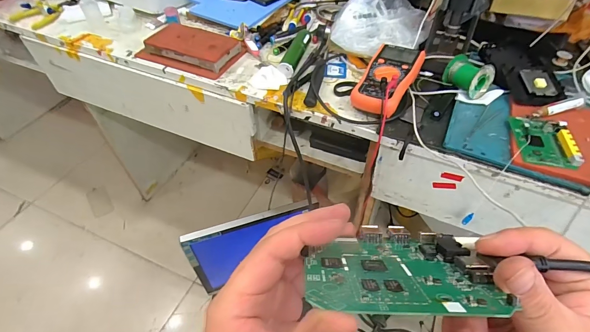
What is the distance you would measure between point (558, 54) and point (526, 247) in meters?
0.75

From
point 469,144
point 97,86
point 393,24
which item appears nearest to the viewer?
point 469,144

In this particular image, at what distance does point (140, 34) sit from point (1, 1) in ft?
1.46

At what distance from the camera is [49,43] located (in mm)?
799

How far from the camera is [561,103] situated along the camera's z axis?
555 mm

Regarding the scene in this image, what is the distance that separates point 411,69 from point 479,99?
14.2cm

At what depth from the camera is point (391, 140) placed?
548mm

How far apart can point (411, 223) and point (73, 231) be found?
134.5 centimetres

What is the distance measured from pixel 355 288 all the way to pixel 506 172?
45.3 centimetres

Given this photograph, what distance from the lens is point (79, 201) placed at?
4.732 ft

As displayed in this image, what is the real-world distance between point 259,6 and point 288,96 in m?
0.38

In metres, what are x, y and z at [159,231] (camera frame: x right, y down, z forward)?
(-0.565, 0.276, 1.397)

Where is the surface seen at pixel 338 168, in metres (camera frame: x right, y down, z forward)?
(0.100, 0.007, 0.725)

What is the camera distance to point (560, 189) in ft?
1.54

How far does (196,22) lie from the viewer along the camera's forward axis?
2.752 feet

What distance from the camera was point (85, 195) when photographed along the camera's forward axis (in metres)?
1.46

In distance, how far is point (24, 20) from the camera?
2.773ft

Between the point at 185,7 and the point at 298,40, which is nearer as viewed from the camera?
the point at 298,40

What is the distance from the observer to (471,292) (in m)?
0.15

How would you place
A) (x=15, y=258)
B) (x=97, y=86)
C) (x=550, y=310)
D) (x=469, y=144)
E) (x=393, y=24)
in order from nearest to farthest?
(x=550, y=310), (x=469, y=144), (x=393, y=24), (x=97, y=86), (x=15, y=258)

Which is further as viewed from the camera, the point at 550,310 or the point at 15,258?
the point at 15,258

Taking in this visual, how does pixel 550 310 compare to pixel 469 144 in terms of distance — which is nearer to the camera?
pixel 550 310

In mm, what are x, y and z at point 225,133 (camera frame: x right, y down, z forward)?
(-153, -71, 735)
